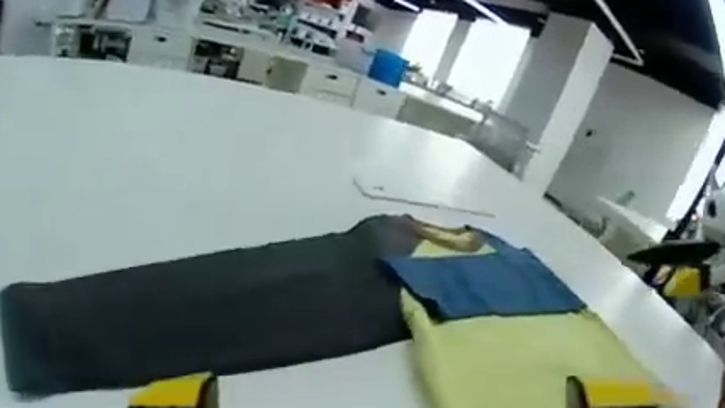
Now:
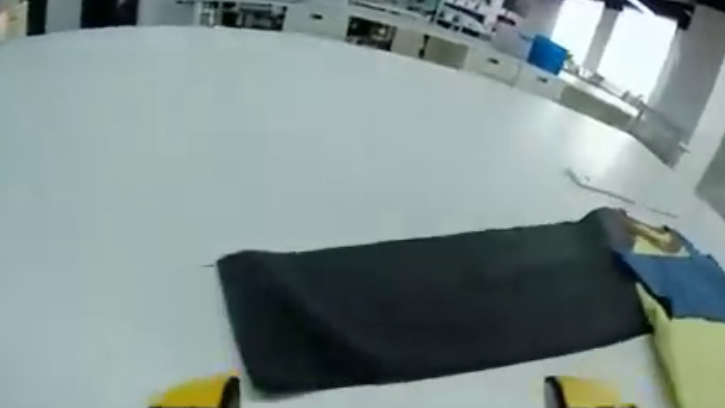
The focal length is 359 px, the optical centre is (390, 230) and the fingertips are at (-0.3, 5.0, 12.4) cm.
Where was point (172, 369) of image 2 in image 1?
out of view
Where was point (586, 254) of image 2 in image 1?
[350, 263]
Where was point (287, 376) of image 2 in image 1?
[37, 385]
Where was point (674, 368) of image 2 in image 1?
[435, 373]
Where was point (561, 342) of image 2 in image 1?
[303, 352]
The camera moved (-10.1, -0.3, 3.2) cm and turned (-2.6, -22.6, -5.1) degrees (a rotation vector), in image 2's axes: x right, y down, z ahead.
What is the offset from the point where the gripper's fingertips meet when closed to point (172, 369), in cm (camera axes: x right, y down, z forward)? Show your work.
Match in image 1: out of view, so can't triangulate
Depth ≈ 13.4 cm
Right of the camera ≈ -10.1 cm
Down from the camera ≈ 6.4 cm
From the fingertips = (right, down, depth) - fingertips = (-10.1, 6.4, 13.4) - (-0.3, 5.0, 12.4) = (-9.8, 1.4, 1.0) cm
Would closing now pinch that exact spot? no
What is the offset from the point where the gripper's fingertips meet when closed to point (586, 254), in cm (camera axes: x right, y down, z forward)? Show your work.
Match in image 1: (350, 263)
Lens distortion: too large to triangulate
Depth ≈ 30.6 cm
Right of the camera ≈ 18.8 cm
Down from the camera ≈ 2.3 cm
From the fingertips = (right, down, depth) - fingertips = (18.8, 2.3, 30.6) - (-0.3, 5.0, 12.4) = (19.1, -2.7, 18.2) cm
Would closing now pinch that exact spot? no
